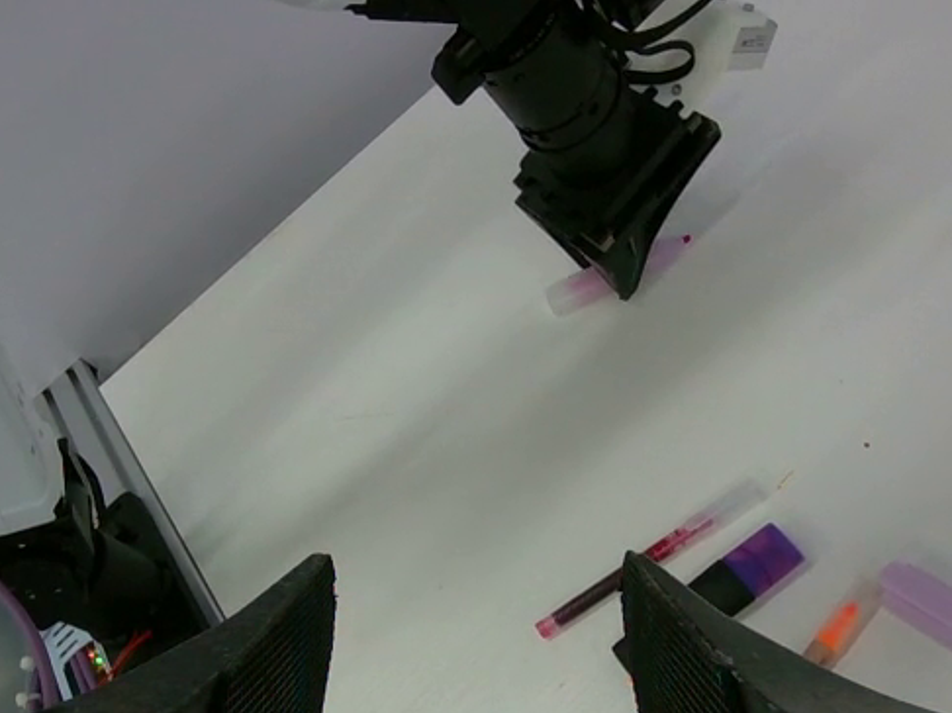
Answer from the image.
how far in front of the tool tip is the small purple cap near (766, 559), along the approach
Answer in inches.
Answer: 5.2 inches
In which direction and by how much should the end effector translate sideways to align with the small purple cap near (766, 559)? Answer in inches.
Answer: Right by 5.6 inches
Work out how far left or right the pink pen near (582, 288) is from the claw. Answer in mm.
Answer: Right by 71 millimetres
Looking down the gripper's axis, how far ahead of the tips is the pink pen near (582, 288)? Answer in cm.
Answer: 35.3 centimetres
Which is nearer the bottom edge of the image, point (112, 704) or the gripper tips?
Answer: Point (112, 704)
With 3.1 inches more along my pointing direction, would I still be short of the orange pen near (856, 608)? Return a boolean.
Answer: True
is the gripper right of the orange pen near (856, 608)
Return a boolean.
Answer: False
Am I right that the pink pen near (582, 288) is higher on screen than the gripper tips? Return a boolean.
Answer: True
